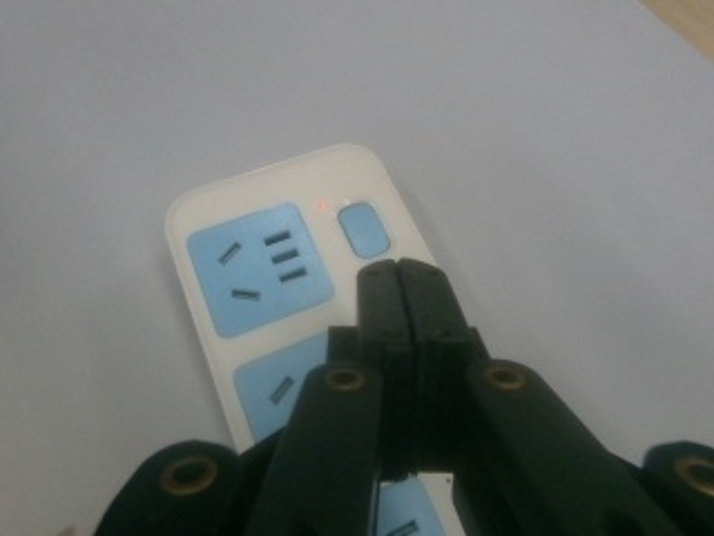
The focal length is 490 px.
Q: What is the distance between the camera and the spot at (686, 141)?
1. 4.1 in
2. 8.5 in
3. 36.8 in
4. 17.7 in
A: 2. 8.5 in
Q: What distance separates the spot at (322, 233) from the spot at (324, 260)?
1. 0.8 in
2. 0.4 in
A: 2. 0.4 in
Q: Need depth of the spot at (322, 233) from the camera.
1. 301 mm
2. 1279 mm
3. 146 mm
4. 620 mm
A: 3. 146 mm
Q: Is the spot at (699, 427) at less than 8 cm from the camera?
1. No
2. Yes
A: 1. No
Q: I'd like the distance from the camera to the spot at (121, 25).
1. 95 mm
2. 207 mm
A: 2. 207 mm
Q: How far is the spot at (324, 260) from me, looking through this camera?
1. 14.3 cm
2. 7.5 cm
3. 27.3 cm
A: 1. 14.3 cm
